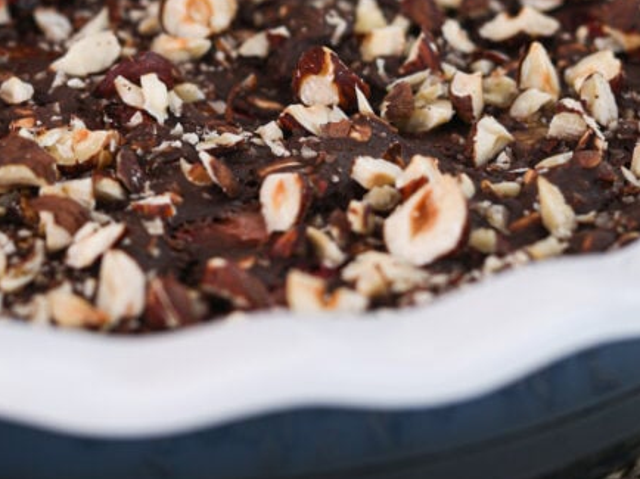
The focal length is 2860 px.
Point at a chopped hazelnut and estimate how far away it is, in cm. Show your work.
Location: (429, 221)
Endpoints: (400, 258), (457, 182)
Apparent size = √((457 - 400)² + (258 - 182)²) = 95 px
Physical size ≈ 1.4 cm
Depth = focal length × physical size / apparent size = 2860 × 1.4 / 95 = 42.1 cm
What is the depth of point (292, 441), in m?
0.386
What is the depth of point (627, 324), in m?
0.391
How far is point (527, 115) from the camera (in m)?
0.453
